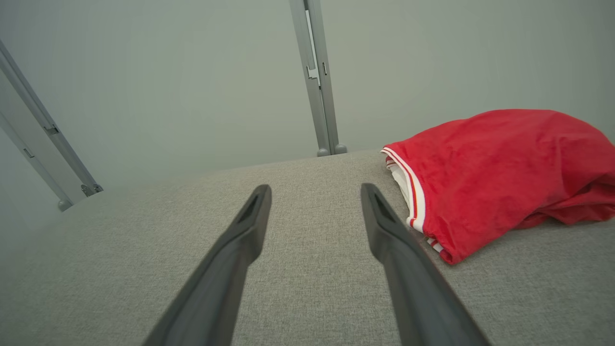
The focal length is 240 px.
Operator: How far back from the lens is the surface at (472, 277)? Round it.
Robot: 19 cm
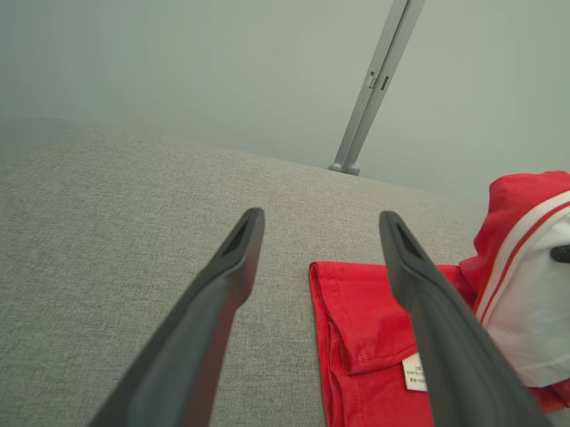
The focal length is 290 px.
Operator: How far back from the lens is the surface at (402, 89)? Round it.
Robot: 73 cm
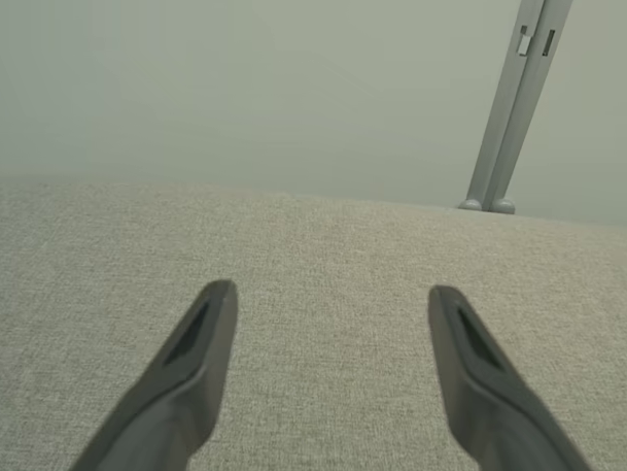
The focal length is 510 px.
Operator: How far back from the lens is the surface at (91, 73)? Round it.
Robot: 71 cm
